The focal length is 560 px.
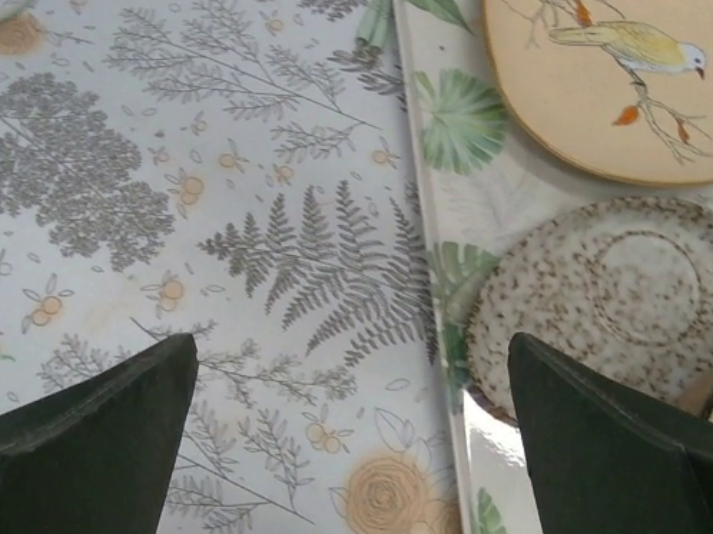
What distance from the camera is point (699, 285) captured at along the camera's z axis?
31.9cm

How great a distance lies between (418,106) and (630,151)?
12.7cm

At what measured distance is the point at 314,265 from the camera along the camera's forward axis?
0.310 meters

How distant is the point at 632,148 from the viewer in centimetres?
33.2

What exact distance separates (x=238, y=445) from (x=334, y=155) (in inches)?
6.65

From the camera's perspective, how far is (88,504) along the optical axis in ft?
0.294

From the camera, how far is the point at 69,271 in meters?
0.292

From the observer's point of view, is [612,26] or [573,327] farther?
[612,26]

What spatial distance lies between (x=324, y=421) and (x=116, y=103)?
0.700 feet

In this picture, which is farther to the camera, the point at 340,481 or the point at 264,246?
the point at 264,246

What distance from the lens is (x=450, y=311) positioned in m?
0.306

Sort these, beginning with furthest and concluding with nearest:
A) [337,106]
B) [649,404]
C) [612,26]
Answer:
[612,26] → [337,106] → [649,404]

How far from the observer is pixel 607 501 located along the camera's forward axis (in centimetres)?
9.0

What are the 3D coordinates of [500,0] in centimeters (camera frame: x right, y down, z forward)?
(8.9, -16.4, 34.7)

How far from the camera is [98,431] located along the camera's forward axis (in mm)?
93

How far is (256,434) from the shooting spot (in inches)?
11.09

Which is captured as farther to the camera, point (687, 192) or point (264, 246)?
point (687, 192)

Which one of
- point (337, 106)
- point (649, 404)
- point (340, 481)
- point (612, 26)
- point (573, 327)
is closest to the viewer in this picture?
point (649, 404)

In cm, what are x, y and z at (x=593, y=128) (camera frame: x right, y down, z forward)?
(14.1, -8.3, 33.5)

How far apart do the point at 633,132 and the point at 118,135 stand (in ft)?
0.991

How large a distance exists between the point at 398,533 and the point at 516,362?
176 mm

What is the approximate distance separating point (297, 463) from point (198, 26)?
261 millimetres

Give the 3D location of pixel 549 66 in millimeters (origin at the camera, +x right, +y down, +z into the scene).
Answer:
(118, -123, 346)
